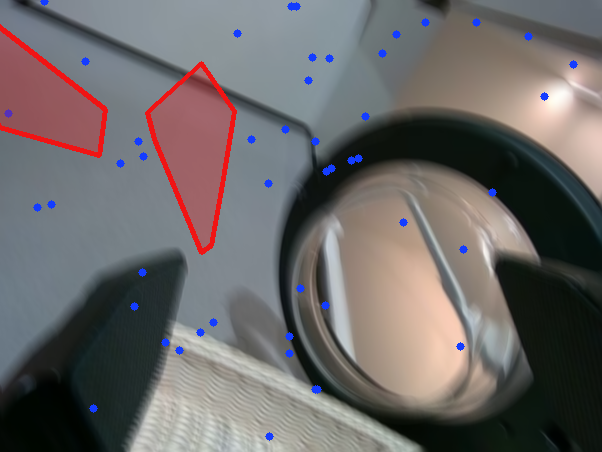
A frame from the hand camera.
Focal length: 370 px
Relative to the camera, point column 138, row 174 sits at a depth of 37.5 inches.
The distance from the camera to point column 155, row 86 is 54.4 inches.
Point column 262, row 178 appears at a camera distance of 49.0 inches.
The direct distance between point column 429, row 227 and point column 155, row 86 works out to 52.0 inches.
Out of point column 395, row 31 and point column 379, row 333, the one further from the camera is point column 395, row 31.
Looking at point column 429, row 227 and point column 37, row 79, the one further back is point column 37, row 79.
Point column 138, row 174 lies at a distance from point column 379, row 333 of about 30.9 inches.
